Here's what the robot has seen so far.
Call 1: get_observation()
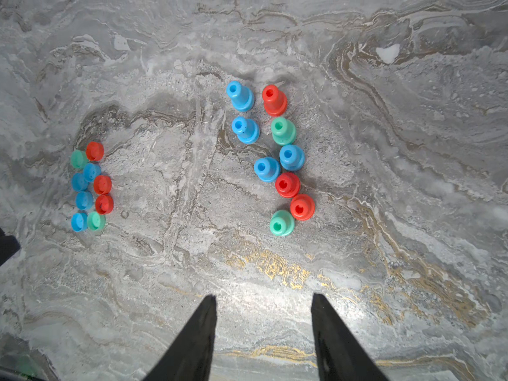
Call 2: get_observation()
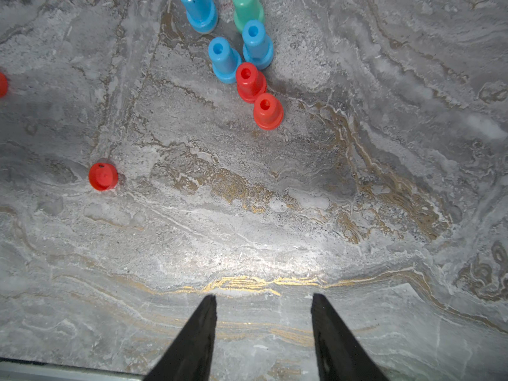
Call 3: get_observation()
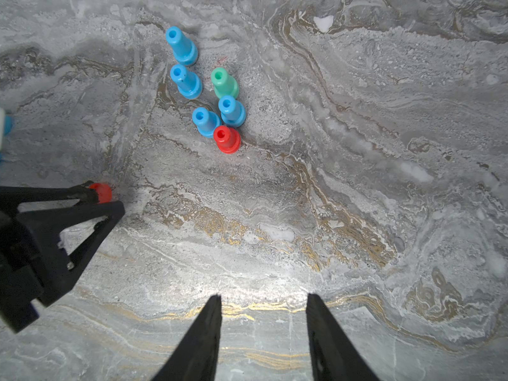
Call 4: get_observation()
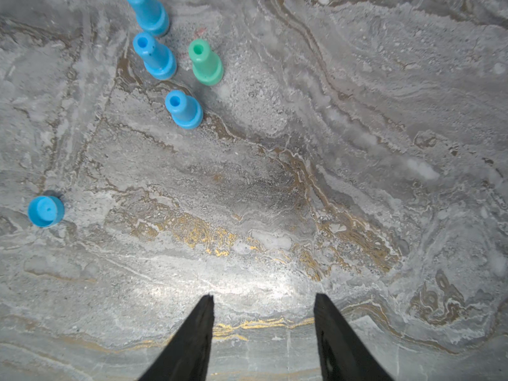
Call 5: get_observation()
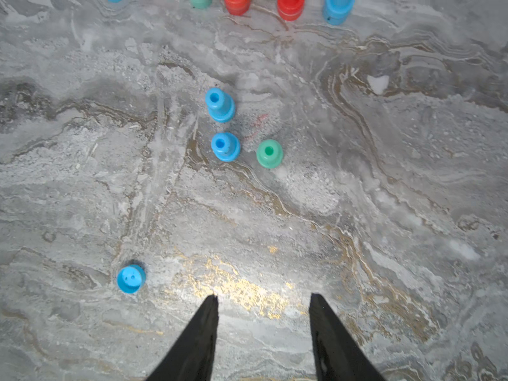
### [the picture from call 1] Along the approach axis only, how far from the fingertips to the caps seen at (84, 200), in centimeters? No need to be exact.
21

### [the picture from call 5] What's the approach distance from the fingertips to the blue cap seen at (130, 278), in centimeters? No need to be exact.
10

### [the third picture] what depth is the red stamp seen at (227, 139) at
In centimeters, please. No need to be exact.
21

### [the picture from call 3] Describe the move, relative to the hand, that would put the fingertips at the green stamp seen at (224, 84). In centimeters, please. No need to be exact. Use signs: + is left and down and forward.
4, -8, 17

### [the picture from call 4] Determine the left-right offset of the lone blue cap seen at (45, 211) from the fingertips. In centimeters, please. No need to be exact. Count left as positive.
21

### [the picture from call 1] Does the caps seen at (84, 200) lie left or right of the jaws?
left

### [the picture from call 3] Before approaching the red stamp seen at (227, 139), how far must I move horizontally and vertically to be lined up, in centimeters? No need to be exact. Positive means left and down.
4, -3

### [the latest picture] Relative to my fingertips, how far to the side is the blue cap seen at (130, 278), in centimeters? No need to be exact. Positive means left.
14

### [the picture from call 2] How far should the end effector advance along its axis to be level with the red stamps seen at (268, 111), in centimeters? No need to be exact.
10

